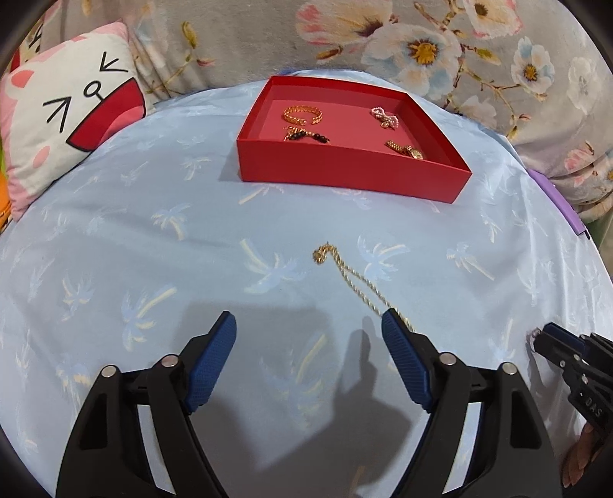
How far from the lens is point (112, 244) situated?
0.154 metres

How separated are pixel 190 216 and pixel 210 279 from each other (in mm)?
70

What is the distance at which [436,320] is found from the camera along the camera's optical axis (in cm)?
14.0

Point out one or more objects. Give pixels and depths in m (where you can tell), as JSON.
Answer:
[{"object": "flowered blanket", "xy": [383, 42]}, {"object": "cartoon-face pillow", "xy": [73, 115]}, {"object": "gold chain necklace", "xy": [353, 280]}, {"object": "gold bangle", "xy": [303, 114]}, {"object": "gold watch", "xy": [406, 149], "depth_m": 0.275}, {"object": "shallow red box", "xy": [345, 172], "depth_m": 0.212}]

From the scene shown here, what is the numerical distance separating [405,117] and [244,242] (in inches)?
14.03

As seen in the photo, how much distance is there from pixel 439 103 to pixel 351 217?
47.8 centimetres

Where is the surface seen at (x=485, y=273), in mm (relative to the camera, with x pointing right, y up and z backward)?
(166, -23, -171)

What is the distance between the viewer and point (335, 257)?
169mm

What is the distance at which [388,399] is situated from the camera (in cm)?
10.5

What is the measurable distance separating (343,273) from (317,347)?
56 millimetres

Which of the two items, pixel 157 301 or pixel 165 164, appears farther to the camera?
pixel 165 164

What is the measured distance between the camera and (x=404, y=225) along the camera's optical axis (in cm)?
20.0

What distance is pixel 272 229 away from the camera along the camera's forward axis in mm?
182

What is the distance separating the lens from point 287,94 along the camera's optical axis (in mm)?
347

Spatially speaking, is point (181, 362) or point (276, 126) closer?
point (181, 362)

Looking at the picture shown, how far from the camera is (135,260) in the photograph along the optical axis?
5.82 inches

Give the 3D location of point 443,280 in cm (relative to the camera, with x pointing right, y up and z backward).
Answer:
(10.8, -2.5, -16.3)

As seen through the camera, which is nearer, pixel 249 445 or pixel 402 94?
pixel 249 445
